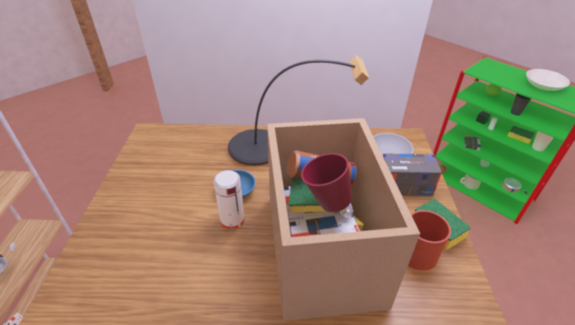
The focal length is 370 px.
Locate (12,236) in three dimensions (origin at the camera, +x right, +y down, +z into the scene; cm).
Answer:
(-113.7, 30.7, 152.9)

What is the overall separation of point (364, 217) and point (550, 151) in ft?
5.046

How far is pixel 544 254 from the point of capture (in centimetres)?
184.0

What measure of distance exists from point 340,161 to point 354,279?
19.6cm

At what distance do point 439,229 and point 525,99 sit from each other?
133.3 centimetres

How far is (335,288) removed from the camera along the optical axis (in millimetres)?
607

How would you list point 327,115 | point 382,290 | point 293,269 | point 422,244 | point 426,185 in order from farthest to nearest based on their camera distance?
1. point 327,115
2. point 426,185
3. point 422,244
4. point 382,290
5. point 293,269

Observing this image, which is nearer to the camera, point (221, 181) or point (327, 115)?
point (221, 181)

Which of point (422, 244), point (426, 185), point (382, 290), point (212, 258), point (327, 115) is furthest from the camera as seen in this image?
point (327, 115)

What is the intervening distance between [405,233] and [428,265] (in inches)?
9.59

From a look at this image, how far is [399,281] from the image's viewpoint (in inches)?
24.22

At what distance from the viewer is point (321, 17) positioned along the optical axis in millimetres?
1122

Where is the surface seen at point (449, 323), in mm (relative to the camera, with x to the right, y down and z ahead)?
(288, 287, 659)

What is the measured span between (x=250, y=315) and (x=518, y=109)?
1688mm

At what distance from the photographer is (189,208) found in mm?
863

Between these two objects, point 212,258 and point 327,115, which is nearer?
point 212,258

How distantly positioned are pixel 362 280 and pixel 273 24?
0.836m

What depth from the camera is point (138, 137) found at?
1069 millimetres

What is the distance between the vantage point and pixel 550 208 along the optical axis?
2.075m

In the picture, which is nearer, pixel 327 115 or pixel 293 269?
pixel 293 269

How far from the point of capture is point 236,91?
4.251 ft

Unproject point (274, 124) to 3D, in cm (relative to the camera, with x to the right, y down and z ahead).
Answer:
(-2.5, -7.5, 74.0)

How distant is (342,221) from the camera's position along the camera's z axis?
69.6cm
